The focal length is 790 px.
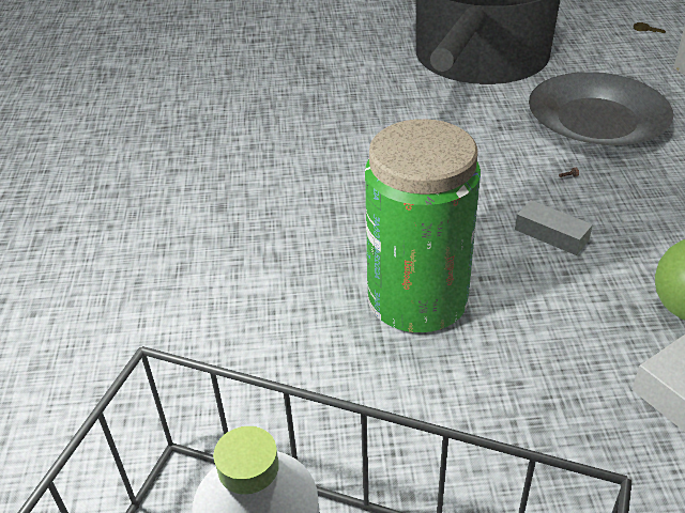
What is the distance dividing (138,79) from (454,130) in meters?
0.520

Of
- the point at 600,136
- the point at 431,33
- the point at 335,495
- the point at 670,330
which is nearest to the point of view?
the point at 335,495

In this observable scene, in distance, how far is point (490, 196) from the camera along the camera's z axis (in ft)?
2.503

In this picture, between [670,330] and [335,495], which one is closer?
[335,495]

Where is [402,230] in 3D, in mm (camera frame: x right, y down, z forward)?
(43, -18, 560)

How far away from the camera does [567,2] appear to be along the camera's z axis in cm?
107.9

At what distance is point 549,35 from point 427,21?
0.469 feet

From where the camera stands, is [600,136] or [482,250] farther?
[600,136]

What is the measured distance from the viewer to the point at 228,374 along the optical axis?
47.1cm

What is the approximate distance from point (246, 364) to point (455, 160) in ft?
0.735

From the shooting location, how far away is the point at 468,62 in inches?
35.75

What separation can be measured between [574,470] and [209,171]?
512 millimetres

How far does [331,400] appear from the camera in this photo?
1.485ft

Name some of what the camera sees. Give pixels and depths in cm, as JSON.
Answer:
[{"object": "block", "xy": [553, 227], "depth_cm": 69.6}, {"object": "jar", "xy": [421, 223], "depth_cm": 55.2}]

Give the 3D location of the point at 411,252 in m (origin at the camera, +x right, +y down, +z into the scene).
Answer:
(0.050, -0.003, 0.571)

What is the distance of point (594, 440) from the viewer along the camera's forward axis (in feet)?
1.806

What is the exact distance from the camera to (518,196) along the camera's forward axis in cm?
76.1

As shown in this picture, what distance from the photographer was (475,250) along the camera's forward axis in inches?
27.73
